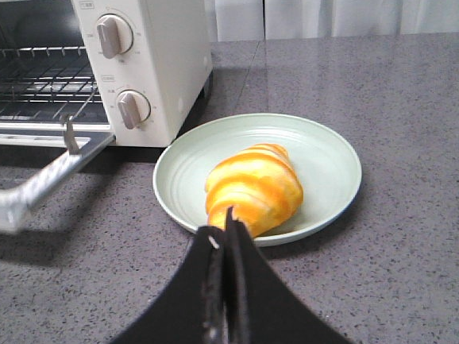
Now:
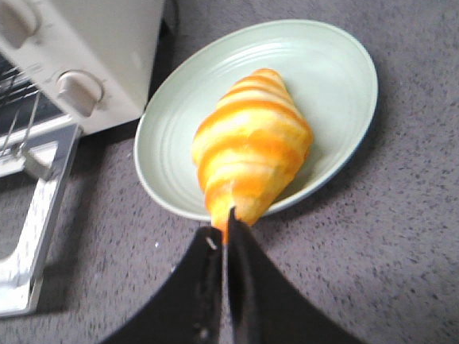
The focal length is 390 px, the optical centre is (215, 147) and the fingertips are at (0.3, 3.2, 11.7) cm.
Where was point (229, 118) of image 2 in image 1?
[247, 162]
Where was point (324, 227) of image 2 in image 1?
[290, 272]
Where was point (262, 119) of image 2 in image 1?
[272, 170]
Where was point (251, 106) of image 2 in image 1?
[267, 158]
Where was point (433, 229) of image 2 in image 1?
[373, 296]
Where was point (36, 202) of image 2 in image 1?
[55, 164]
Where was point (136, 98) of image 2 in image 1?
[170, 131]
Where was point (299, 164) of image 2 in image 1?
[287, 216]
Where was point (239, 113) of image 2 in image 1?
[256, 160]
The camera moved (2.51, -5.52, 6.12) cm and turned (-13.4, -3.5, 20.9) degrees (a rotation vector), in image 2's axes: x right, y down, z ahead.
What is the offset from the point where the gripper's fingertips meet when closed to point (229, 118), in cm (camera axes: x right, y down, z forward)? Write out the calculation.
Match in image 1: (247, 162)
Lens distortion: small
With the camera's turn undone = (247, 162) rotated by (13.4, 3.5, -20.9) degrees = (258, 54)
Parallax in y = 54 - 118 = -64 px
Pixels from centre = 54 - 147 = -93 px
Depth = (focal length * move down - pixels from centre * move ahead) / parallax = (390 * (-5.52) - (-93) * 6.12) / (-64) = (-2152.8 - (-569.16)) / (-64) = -1583.64 / (-64) = 24.7 cm
Right of the camera = (x - centre x) * depth / focal length = (229 - 215) * 24.7 / 390 = 0.9 cm
Down from the camera = (y - centre y) * depth / focal length = (118 - 147) * 24.7 / 390 = -1.8 cm
Offset = (right, down, depth) - fingertips = (0.9, -1.8, 24.7) - (0.3, 3.2, 11.7) = (0.6, -5.0, 13.0) cm
Between the fingers? no
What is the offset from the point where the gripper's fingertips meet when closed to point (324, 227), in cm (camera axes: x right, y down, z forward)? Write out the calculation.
Match in image 1: (290, 272)
Lens distortion: small
With the camera's turn undone = (290, 272) rotated by (13.4, 3.5, -20.9) degrees = (334, 142)
Parallax in y = 142 - 227 = -85 px
Pixels from centre = 142 - 147 = -5 px
Depth = (focal length * move down - pixels from centre * move ahead) / parallax = (390 * (-5.52) - (-5) * 6.12) / (-85) = (-2152.8 - (-30.6)) / (-85) = -2122.2 / (-85) = 25.0 cm
Right of the camera = (x - centre x) * depth / focal length = (324 - 215) * 25.0 / 390 = 7.0 cm
Down from the camera = (y - centre y) * depth / focal length = (227 - 147) * 25.0 / 390 = 5.1 cm
Offset = (right, down, depth) - fingertips = (7.0, 5.1, 25.0) - (0.3, 3.2, 11.7) = (6.7, 1.9, 13.3) cm
Between the fingers? no
